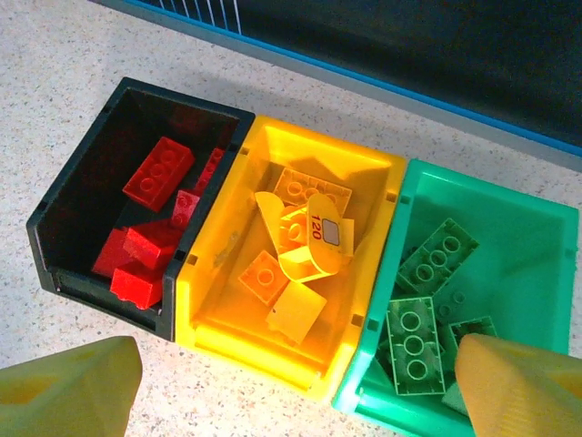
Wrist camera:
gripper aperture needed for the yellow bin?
12.0 centimetres.
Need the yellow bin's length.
17.8 centimetres.
